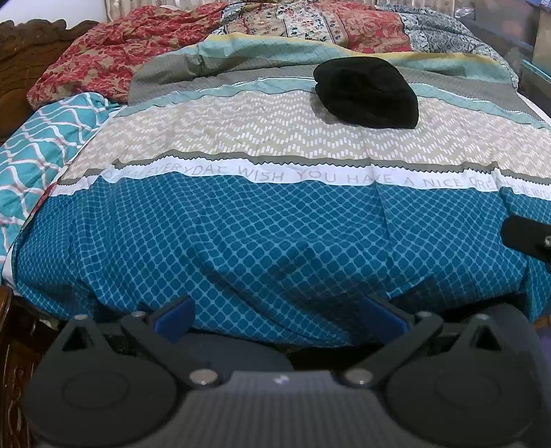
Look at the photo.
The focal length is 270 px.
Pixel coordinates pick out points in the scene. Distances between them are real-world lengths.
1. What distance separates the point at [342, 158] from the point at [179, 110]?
roughly 407 mm
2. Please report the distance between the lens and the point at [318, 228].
roughly 271 mm
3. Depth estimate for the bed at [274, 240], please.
roughly 261 mm
